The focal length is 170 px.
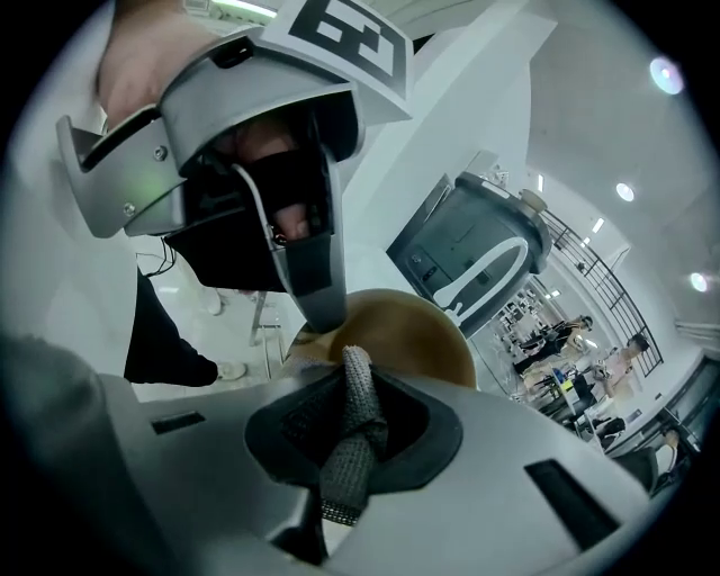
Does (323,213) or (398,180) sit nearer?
(323,213)

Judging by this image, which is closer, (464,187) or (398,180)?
(398,180)

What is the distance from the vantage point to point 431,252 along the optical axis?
2.533ft

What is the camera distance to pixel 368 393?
2.67 inches

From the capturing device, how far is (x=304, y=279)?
0.312 feet

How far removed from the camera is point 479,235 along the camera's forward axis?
0.60m

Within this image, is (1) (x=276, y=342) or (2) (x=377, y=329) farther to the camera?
(1) (x=276, y=342)

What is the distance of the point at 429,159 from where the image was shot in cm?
51.3

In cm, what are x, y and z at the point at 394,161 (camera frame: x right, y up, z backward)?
(12.0, 41.3, -48.7)

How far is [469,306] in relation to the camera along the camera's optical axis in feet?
2.05

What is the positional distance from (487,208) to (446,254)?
0.27m

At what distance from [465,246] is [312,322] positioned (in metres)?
0.75

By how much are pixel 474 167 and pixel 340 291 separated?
95.55 inches

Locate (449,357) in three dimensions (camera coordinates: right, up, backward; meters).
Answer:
(0.065, -0.051, -0.108)

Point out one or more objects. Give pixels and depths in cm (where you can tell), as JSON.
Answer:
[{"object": "bowl", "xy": [419, 330], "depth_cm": 12.4}, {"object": "rolled grey cloth", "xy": [351, 444]}]

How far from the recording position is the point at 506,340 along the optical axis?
2.69m

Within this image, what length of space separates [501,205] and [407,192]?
0.38 m

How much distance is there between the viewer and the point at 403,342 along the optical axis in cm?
13.0
